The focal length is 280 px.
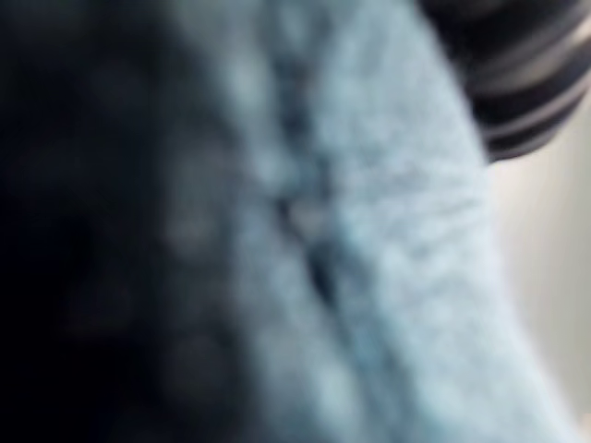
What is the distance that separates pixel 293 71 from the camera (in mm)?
60

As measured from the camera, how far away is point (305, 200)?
6.2 centimetres

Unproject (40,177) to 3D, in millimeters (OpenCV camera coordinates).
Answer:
(-43, -9, 45)

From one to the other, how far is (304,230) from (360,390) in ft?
0.159

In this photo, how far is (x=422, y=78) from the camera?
0.070 m

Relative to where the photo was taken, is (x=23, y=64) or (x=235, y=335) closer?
(x=23, y=64)

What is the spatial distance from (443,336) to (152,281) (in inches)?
3.32

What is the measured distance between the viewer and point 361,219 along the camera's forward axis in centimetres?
6.4

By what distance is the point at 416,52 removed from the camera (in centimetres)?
6.9

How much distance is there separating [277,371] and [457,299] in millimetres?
61

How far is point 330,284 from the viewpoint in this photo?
61mm

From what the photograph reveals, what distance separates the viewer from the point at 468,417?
0.077m

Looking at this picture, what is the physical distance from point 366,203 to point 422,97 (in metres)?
0.032

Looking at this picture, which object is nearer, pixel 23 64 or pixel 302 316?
pixel 23 64

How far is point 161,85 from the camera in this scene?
5.2cm

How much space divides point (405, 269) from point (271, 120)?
0.045 m

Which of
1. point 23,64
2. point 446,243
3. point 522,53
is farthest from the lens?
point 522,53

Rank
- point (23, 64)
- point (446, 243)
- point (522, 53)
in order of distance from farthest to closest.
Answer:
1. point (522, 53)
2. point (446, 243)
3. point (23, 64)

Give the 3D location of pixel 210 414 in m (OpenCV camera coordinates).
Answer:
(-0.021, 0.041, 0.062)

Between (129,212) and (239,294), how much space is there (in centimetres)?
3.4

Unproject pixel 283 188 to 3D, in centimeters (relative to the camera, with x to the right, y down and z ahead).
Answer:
(-0.4, -0.9, 6.0)

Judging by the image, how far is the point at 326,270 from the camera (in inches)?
2.42
